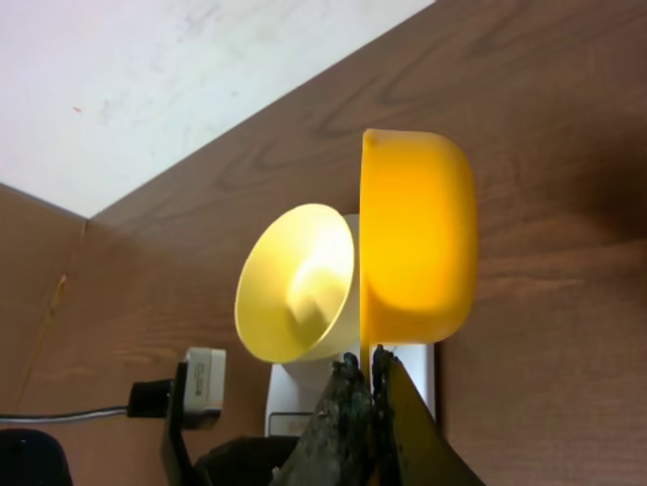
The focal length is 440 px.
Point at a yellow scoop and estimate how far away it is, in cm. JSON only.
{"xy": [418, 201], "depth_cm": 9.8}
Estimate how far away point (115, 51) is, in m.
0.563
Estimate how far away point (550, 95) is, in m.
0.340
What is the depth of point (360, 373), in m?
0.087
